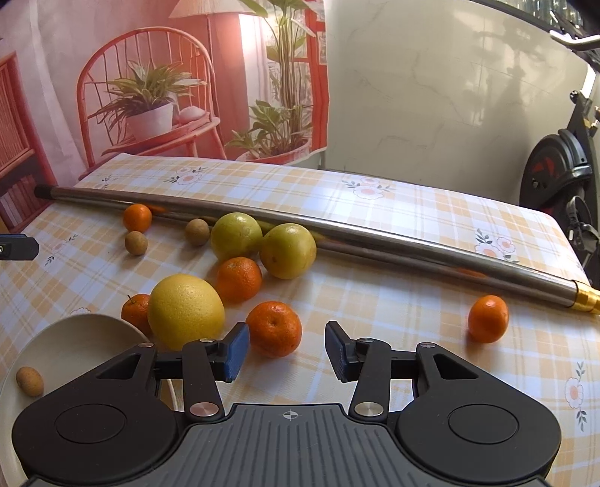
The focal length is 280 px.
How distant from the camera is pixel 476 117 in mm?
909

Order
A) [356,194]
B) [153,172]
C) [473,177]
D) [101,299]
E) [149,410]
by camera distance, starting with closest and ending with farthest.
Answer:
[149,410] < [101,299] < [356,194] < [153,172] < [473,177]

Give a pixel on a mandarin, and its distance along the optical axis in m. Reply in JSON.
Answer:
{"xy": [274, 328], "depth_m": 0.176}

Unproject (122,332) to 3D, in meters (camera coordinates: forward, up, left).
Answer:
(0.185, -0.054, 0.128)

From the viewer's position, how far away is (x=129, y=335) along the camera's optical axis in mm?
182

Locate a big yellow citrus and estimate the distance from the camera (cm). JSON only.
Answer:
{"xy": [186, 311], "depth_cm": 16.9}

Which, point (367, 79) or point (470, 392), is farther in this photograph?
point (367, 79)

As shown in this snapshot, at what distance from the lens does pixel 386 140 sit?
1.16 metres

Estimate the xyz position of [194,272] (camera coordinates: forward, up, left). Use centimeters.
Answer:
(25.8, -1.1, 8.9)

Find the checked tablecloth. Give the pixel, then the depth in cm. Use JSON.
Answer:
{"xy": [375, 300], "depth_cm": 22.0}

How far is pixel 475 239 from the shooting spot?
265 mm

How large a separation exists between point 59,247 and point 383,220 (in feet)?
1.44

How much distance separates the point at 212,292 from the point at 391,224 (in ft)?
0.67

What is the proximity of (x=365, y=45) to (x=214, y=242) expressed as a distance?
117.2 centimetres

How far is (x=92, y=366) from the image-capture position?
0.18 metres

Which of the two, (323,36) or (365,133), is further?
(365,133)

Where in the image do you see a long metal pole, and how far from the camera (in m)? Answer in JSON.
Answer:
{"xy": [338, 229], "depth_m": 0.246}

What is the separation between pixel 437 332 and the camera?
0.19 meters

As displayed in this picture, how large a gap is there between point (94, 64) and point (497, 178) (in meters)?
1.63

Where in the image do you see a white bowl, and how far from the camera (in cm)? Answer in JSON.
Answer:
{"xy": [68, 345], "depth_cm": 18.5}

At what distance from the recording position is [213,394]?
0.06 metres

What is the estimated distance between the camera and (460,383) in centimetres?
6.0
